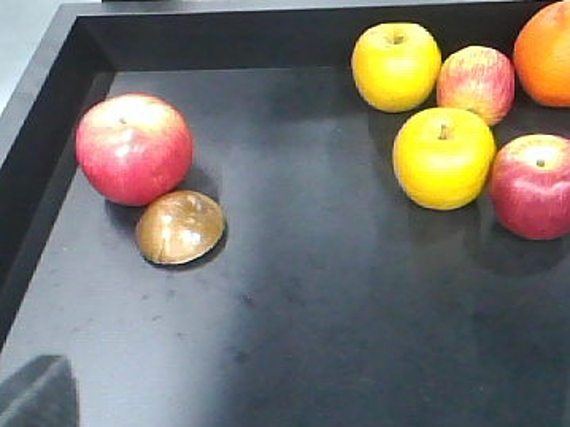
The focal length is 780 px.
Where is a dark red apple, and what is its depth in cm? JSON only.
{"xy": [132, 138], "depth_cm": 62.0}
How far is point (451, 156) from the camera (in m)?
0.603
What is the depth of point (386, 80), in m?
0.692
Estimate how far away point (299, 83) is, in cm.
77.6
